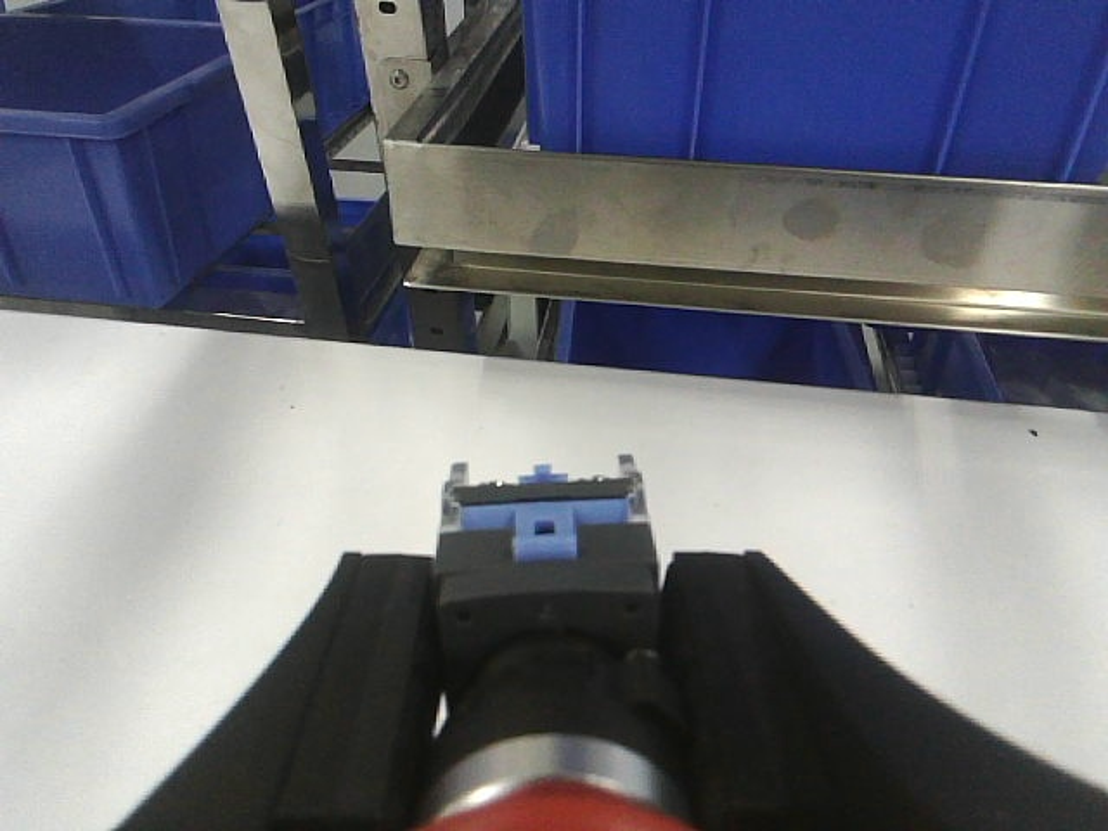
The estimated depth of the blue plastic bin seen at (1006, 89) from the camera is 18 inches.
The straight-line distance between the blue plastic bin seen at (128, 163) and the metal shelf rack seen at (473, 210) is 13 inches.
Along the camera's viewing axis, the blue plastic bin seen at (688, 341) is 47 inches out.
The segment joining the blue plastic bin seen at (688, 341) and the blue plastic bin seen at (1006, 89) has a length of 29 inches.
